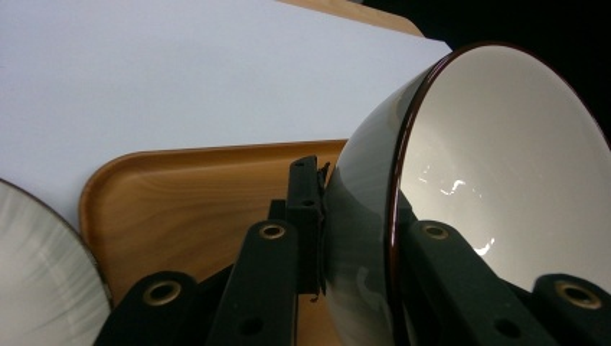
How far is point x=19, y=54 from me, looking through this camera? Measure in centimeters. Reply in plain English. Roughly 19.2 cm.
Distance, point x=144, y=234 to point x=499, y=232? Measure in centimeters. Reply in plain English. approx 19.5 cm
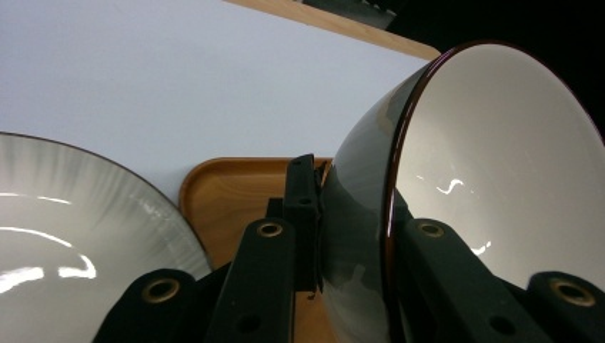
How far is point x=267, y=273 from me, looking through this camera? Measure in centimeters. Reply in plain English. Roughly 5.9 cm.
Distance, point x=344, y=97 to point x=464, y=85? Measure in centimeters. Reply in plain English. approx 21.2 cm
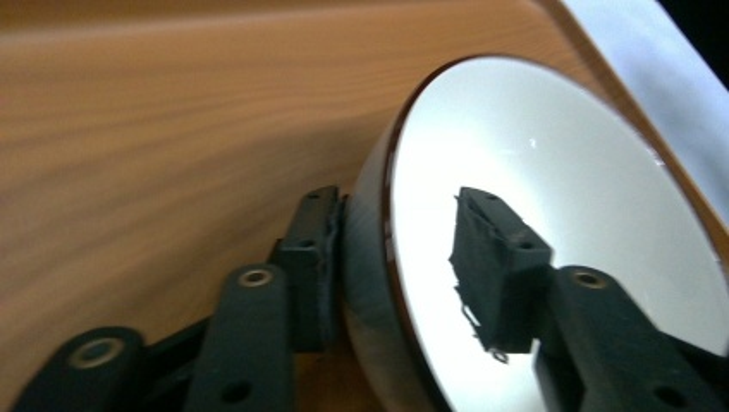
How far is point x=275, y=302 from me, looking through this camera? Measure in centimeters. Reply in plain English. Roughly 6.4 cm.
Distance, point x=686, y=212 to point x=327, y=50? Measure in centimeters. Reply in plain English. approx 17.3 cm
